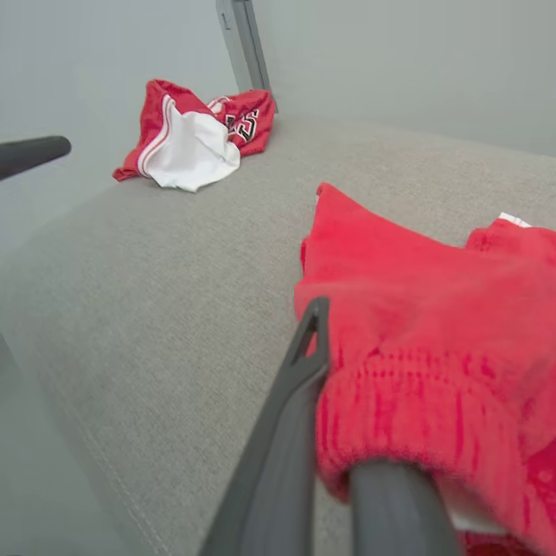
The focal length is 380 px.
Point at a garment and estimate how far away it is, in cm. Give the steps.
Position in the image: (197, 136)
Edge pixels: (140, 132), (266, 145)
Size in pixels = √((266 − 140)² + (145 − 132)²) = 127 px
Physical size ≈ 15.8 cm
Distance from the camera = focal length × physical size / size in pixels = 380 × 15.8 / 127 = 47.3 cm
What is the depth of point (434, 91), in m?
0.801
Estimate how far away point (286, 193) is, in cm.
40.6
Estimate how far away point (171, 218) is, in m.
0.413
